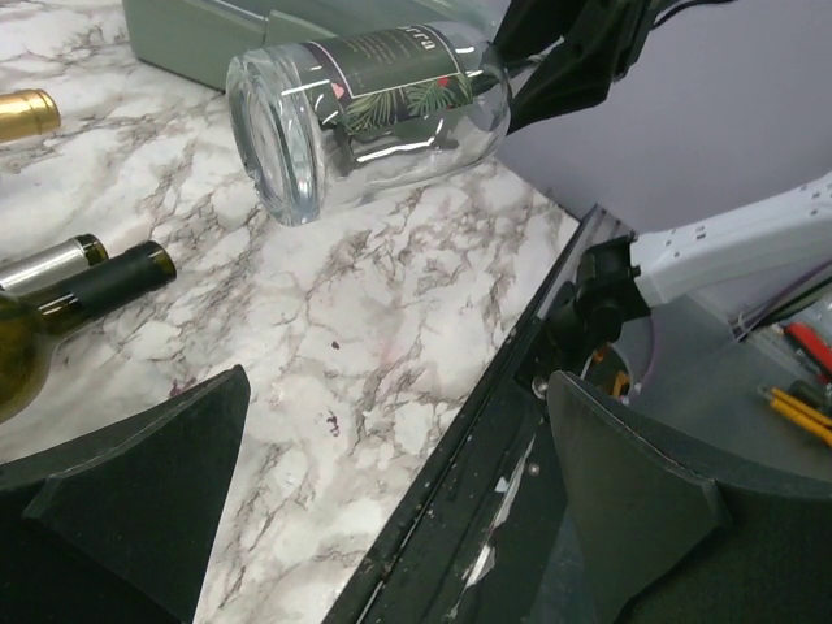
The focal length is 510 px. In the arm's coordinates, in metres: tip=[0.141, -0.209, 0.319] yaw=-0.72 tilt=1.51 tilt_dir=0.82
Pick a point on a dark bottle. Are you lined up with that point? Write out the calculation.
Dark bottle: at (35, 319)
Spot straight below the gripper: (264, 568)
Gap right in the image ≈ -0.151 m
Gap up in the image ≈ 0.081 m
Image right, in the arm's axes = (cos(yaw), sin(yaw)) = (cos(-0.72), sin(-0.72)) = (0.752, -0.659)
Image up, in the arm's axes = (-sin(yaw), cos(yaw)) = (0.659, 0.752)
Move = gap right * image right + gap up * image up = -0.151 * (0.752, -0.659) + 0.081 * (0.659, 0.752) = (-0.060, 0.160) m
Goal = tip + move = (0.141, -0.209) + (-0.060, 0.160) = (0.081, -0.049) m
Length of the move = sqrt((-0.060)^2 + 0.160^2) = 0.171 m
Lined up (within 0.02 m)? 0.171 >= 0.02, so no
